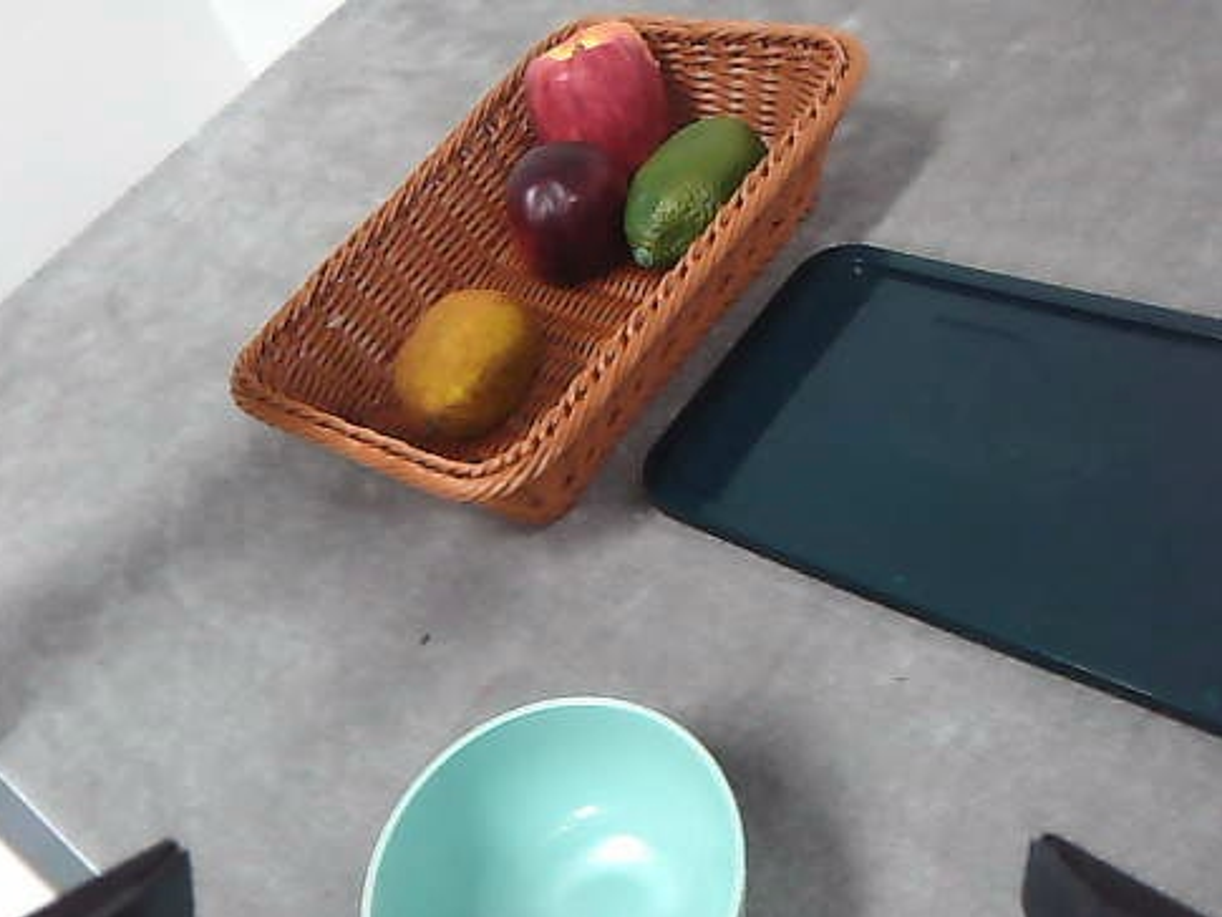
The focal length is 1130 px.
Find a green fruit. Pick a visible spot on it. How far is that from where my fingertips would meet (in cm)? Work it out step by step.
Where the fingertips would meet: at (616, 874), depth ≈ 12.3 cm
Green fruit: at (691, 187), depth ≈ 49.9 cm
Forward = object depth − fingertip depth = 49.9 − 12.3 = 37.6 cm
Right of the fingertips ≈ 3.6 cm
Down from the fingertips ≈ -21.1 cm
Straight-line distance = √(forward² + right² + down²) = √(37.6² + 3.6² + (-21.1)²) = 43.3 cm
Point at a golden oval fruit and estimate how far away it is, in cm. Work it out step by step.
Position in the image: (467, 364)
Edge pixels: (424, 430), (512, 298)
Span in the image = √((512 − 424)² + (430 − 298)²) = 159 px
Real span ≈ 7.0 cm
Depth = focal length × real span ÷ span in the image = 1130 × 7.0 ÷ 159 = 49.7 cm
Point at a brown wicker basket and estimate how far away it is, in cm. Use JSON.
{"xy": [764, 190], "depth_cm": 47.6}
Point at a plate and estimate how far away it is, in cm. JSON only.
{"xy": [1041, 477], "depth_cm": 42.0}
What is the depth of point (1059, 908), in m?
0.114
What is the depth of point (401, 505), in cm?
52.5
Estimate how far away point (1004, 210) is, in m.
0.510
